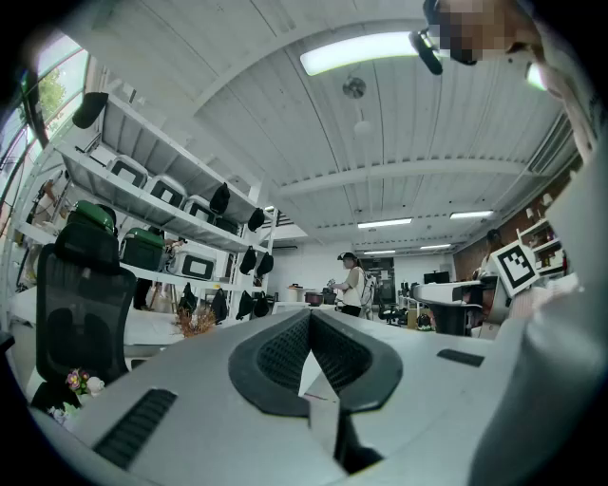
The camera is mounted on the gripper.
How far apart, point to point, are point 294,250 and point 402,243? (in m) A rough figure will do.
4.1
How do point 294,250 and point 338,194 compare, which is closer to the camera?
point 338,194
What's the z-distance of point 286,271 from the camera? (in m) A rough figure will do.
5.3
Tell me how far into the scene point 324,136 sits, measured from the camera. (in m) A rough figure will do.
1.6
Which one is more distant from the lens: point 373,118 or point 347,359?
point 373,118
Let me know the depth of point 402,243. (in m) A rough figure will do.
4.8
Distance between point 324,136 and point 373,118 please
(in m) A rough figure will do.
0.7
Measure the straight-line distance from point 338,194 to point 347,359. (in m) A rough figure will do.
3.0
